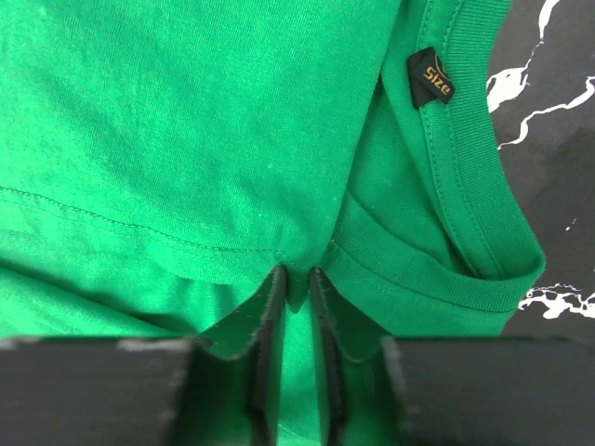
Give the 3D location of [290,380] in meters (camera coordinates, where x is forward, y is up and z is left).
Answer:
(0.162, -0.069, 0.005)

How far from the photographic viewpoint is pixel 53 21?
11.4cm

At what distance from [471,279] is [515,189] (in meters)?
0.040

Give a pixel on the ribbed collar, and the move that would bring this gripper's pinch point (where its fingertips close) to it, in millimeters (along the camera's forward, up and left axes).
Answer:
[443, 271], offset (-13, 3, -55)

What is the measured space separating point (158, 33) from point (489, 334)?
0.160 m

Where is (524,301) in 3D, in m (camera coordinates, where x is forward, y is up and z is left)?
(0.159, -0.033, -0.099)

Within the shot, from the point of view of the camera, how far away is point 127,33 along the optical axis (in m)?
0.116

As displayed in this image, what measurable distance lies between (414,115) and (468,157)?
24 millimetres

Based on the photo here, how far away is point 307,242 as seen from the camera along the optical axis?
5.23 inches

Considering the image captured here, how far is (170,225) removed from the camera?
0.134m

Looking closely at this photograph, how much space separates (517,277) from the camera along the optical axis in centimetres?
13.4

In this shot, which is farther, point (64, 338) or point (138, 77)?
point (138, 77)

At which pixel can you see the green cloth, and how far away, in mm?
(187,122), 125 mm

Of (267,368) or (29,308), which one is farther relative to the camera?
(29,308)

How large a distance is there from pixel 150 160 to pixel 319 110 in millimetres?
62

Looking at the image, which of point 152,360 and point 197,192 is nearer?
point 152,360

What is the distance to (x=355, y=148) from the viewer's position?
0.126 m

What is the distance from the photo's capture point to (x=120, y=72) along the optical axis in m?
0.119

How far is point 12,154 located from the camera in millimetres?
132
